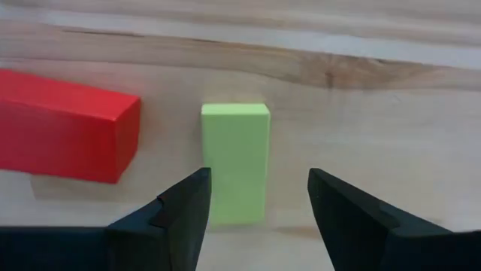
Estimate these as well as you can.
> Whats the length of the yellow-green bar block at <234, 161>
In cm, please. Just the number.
6.6
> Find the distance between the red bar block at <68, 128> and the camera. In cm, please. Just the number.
8.4
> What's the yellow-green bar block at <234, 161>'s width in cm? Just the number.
2.9
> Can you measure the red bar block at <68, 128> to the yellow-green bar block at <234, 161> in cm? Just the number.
6.5
